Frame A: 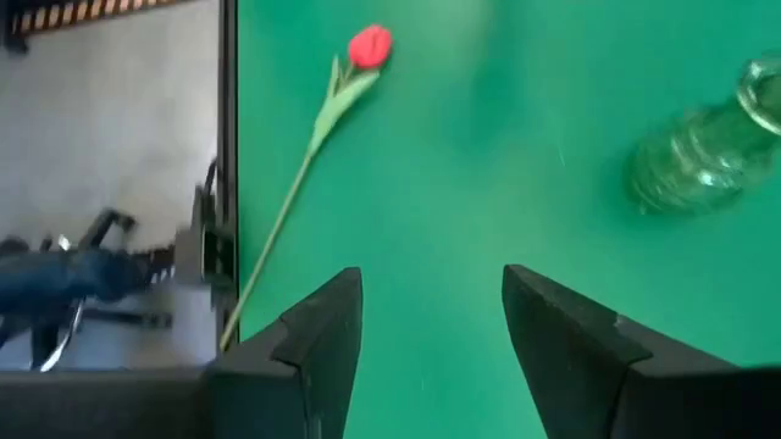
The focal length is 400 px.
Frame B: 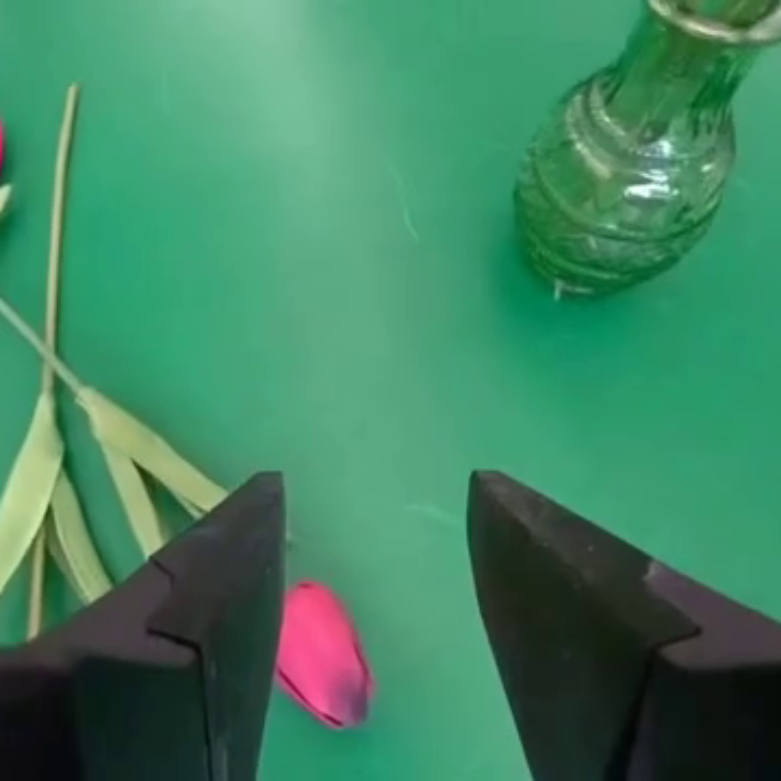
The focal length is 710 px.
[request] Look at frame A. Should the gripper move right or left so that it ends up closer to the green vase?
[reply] Right
